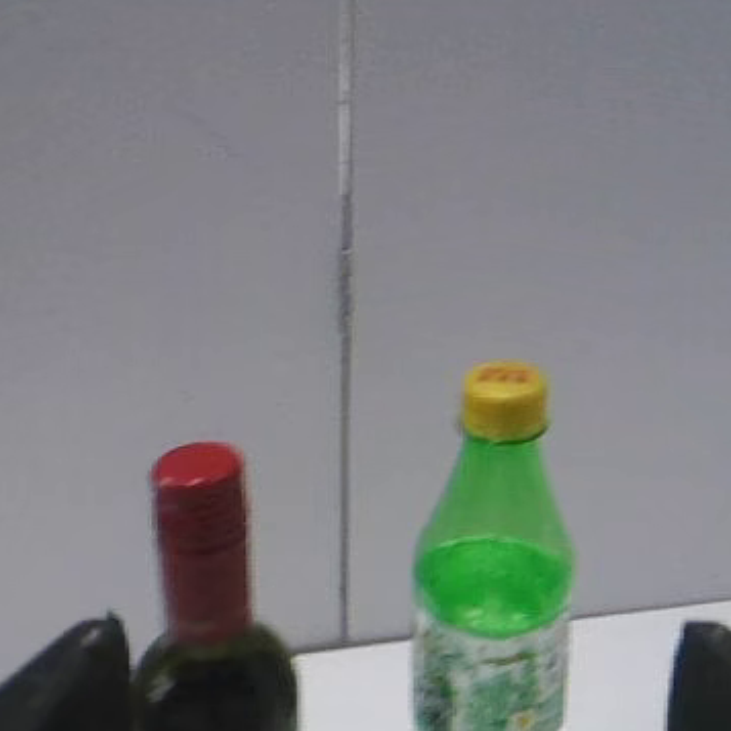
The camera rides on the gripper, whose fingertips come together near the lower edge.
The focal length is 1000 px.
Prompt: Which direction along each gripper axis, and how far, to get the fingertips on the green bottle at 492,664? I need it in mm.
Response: 37 mm right, then 132 mm down, then 205 mm forward.

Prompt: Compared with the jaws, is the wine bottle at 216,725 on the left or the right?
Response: Left.

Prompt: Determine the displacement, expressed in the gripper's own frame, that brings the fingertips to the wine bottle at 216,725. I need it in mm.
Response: 54 mm left, then 125 mm down, then 160 mm forward.

